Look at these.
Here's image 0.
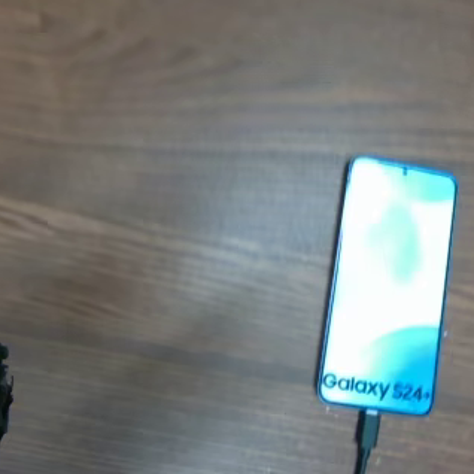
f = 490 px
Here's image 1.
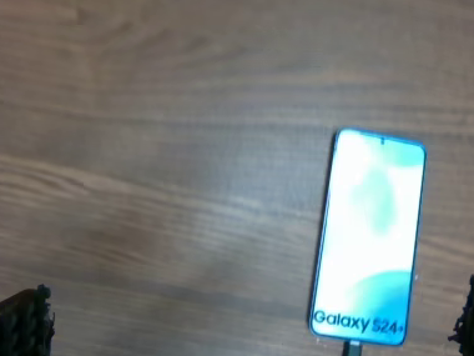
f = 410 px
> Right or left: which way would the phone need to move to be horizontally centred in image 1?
Left.
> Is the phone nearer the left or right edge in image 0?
Right.
